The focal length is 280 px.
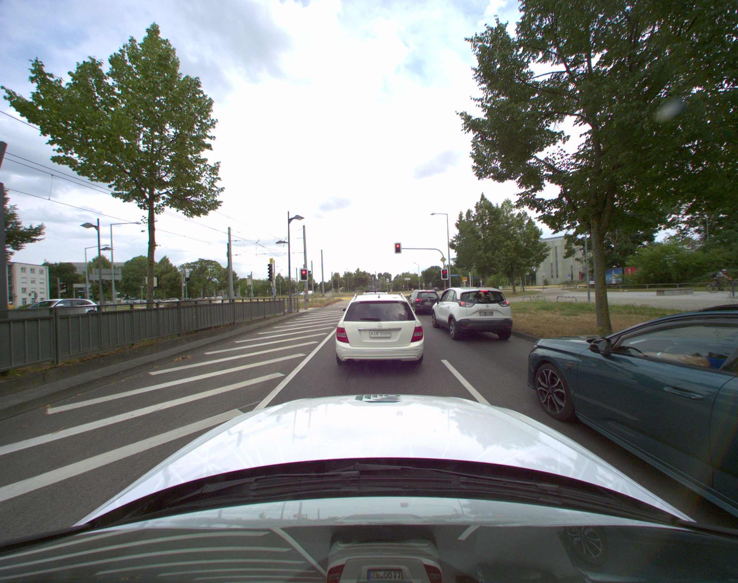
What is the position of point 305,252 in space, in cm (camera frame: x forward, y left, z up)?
(3070, 769, 413)

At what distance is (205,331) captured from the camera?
853cm

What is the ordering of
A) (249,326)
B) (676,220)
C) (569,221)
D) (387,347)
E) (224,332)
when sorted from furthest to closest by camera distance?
(676,220)
(249,326)
(224,332)
(569,221)
(387,347)

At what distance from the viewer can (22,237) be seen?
21.7 meters

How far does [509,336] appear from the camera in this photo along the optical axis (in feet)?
26.8

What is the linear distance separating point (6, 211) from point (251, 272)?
32325 millimetres

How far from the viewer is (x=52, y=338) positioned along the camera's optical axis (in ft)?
14.7

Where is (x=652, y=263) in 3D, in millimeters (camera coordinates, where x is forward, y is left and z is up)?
(38910, -39157, 3643)

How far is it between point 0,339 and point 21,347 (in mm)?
288

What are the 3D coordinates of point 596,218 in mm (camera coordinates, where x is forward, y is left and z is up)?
(7157, -5766, 1822)

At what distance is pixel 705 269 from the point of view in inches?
1379

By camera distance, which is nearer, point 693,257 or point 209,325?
point 209,325

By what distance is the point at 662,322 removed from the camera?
2247 mm

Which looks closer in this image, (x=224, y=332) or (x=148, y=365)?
(x=148, y=365)

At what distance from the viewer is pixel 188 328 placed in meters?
7.82

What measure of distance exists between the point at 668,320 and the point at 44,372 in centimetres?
780

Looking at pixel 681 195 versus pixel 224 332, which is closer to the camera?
pixel 681 195

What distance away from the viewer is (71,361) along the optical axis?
4.80m

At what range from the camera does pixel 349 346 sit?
192 inches

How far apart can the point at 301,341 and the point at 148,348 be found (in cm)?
361

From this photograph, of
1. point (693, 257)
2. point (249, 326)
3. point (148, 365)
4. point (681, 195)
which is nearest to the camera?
point (148, 365)

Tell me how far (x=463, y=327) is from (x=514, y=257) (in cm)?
3236

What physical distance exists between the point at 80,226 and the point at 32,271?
9642cm
